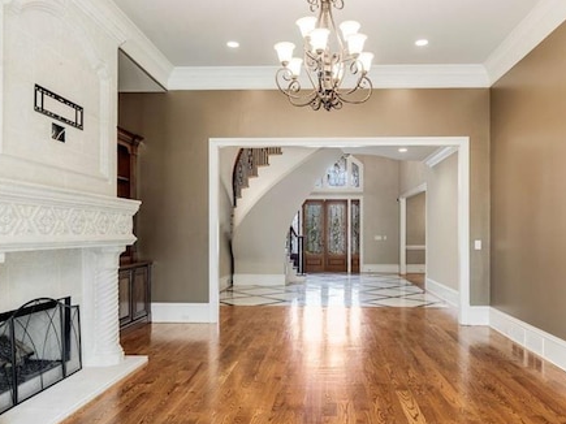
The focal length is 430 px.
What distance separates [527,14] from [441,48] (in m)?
0.99

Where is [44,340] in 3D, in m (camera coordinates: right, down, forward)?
(-1.84, 1.00, 3.46)

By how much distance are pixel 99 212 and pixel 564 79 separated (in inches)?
159

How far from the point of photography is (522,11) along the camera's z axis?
3989 millimetres

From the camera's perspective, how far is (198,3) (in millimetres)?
4075

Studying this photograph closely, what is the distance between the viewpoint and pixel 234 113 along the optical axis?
226 inches

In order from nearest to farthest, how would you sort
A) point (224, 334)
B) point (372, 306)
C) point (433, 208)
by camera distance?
point (224, 334) < point (372, 306) < point (433, 208)

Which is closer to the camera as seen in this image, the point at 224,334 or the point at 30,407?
the point at 30,407

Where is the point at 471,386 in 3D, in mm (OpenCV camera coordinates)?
(1447, 1343, 3158)

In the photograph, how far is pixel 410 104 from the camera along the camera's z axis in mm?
5532

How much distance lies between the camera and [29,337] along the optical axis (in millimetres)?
3293

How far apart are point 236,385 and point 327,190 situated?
10.7 meters

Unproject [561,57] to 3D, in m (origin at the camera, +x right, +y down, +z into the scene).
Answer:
(2.43, -1.34, 3.67)

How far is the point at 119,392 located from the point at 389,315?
12.8 ft

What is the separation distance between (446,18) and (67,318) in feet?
14.3

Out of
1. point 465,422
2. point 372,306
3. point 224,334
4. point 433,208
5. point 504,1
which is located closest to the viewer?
point 465,422

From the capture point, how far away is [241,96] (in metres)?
5.73

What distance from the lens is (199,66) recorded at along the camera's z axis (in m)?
5.62

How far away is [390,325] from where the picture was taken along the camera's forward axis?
17.5ft

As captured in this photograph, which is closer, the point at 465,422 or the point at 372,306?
the point at 465,422

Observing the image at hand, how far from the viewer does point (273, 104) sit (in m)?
5.67

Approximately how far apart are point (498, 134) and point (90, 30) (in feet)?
14.6

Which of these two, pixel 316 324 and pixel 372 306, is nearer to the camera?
pixel 316 324
